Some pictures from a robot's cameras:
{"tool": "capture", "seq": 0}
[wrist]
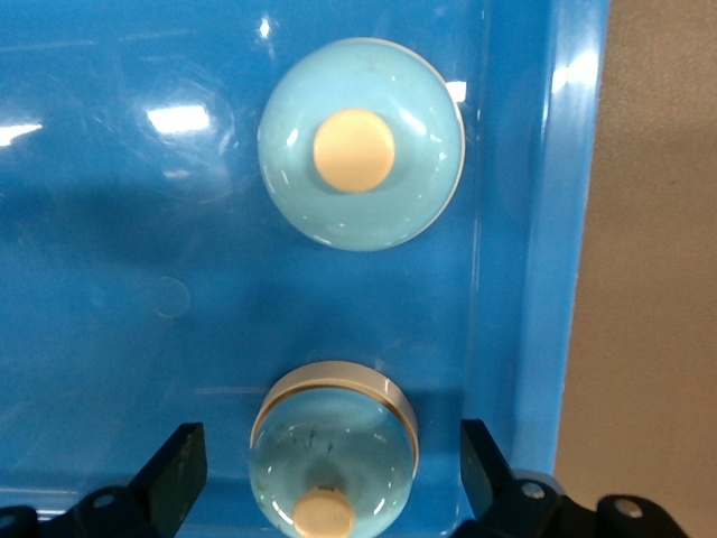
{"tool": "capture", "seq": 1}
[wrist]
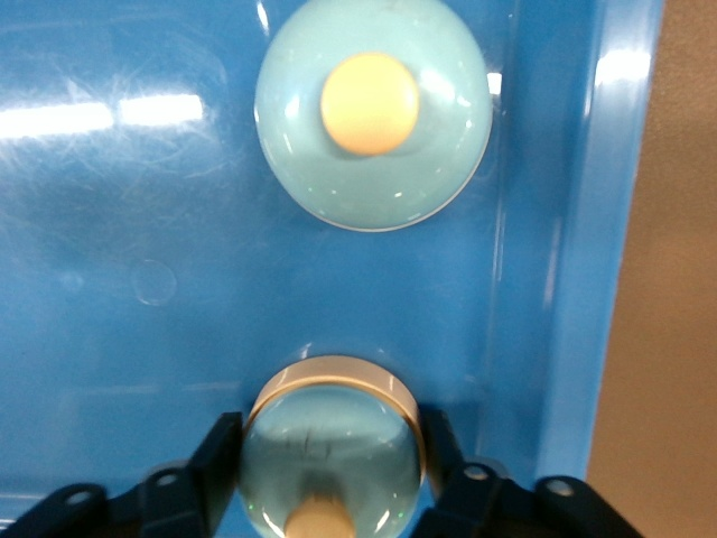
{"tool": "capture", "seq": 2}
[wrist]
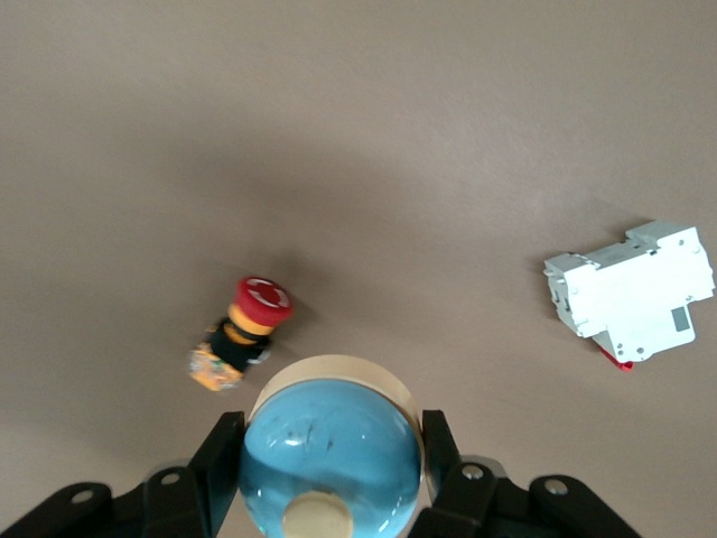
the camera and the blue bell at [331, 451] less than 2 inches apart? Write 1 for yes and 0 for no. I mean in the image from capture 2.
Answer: 0
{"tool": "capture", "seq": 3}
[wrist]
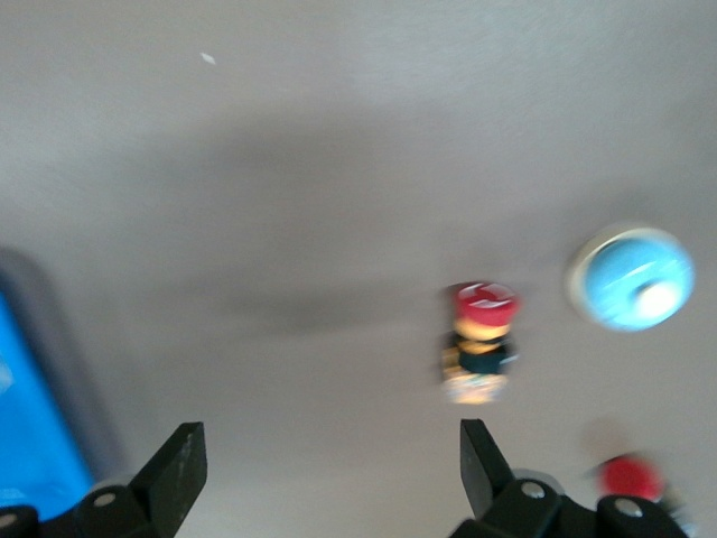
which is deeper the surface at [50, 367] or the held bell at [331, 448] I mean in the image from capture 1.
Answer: The surface at [50, 367]
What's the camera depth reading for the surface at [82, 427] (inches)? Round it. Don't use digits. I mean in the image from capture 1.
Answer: Seven inches
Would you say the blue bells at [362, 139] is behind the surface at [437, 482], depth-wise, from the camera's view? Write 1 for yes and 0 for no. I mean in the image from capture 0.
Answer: 0
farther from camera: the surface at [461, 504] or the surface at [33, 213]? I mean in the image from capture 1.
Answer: The surface at [33, 213]
